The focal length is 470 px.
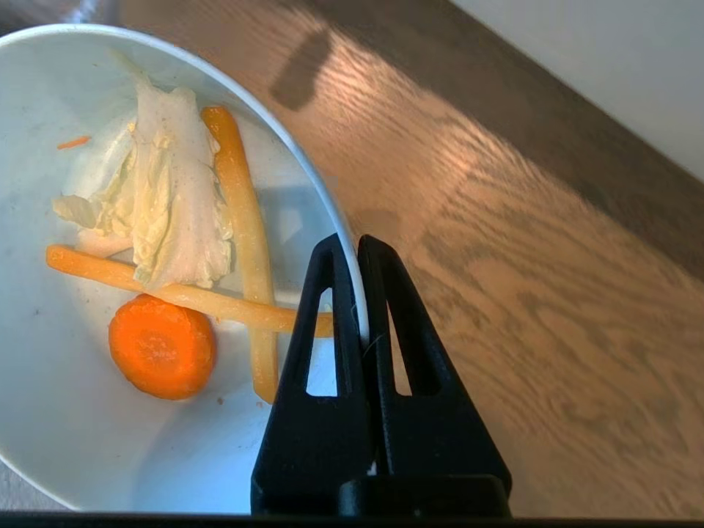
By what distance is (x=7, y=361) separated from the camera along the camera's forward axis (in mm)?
128

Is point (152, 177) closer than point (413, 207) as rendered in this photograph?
Yes

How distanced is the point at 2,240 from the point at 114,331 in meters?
0.04

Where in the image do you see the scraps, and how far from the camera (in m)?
(175, 257), 0.129 m

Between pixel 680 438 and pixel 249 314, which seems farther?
pixel 680 438

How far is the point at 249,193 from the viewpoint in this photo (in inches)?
5.07

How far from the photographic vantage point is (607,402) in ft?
1.84

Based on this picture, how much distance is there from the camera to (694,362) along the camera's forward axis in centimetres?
54.8

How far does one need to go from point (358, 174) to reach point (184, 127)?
397mm

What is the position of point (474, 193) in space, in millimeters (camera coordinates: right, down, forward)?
(129, -75, 510)

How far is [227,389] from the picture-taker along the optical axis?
14.9 centimetres

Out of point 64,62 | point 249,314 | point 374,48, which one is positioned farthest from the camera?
point 374,48

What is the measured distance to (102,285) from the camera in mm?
149

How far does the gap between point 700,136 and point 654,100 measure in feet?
0.13

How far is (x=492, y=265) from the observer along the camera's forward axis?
526 millimetres

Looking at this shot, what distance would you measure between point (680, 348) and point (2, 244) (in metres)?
0.63

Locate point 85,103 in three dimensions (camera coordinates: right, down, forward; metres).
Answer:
(-0.069, -0.042, 0.118)

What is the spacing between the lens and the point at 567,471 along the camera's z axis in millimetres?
583
